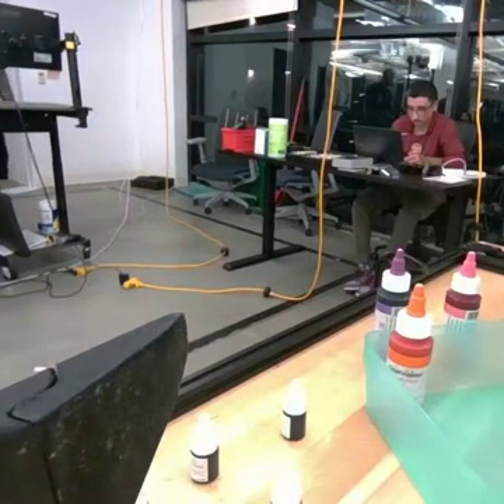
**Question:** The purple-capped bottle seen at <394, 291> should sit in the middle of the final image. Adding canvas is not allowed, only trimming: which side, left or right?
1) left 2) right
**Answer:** 1

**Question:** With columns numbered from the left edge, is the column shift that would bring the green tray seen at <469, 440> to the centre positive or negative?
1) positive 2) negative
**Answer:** 2

